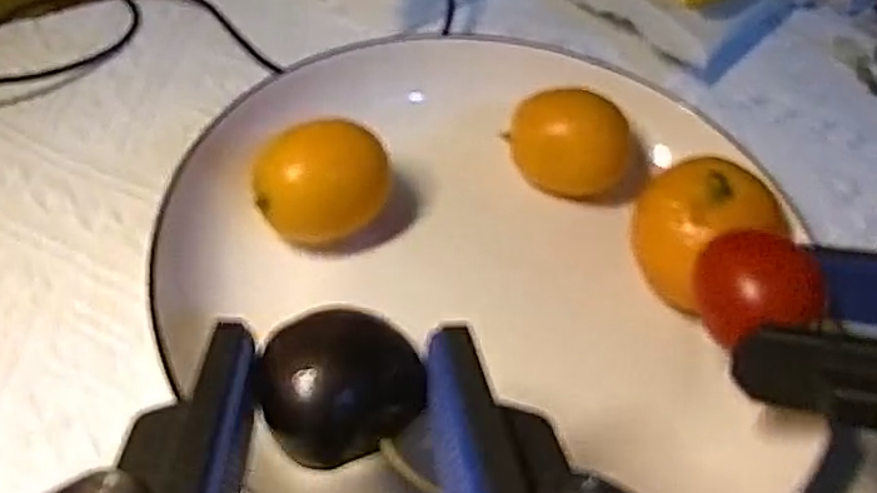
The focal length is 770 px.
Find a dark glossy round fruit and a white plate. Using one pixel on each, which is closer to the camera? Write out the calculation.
Dark glossy round fruit: pixel (343, 384), depth ≈ 10.9 cm
White plate: pixel (456, 228), depth ≈ 21.5 cm
Comparison: 10.9 < 21.5
Closer: dark glossy round fruit
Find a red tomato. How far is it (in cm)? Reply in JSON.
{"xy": [758, 287], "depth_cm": 14.5}
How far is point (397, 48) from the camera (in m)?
0.24
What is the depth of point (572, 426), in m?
0.17
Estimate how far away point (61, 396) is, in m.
0.17
